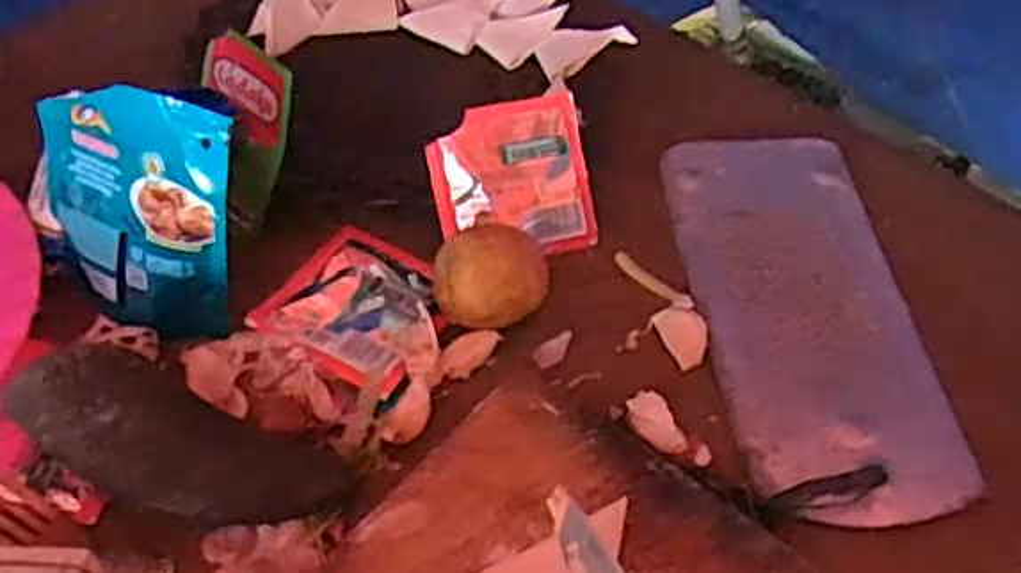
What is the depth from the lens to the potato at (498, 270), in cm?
46.0
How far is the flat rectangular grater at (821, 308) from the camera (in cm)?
48.5
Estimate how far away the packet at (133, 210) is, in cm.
43.2
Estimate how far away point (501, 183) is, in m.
0.50
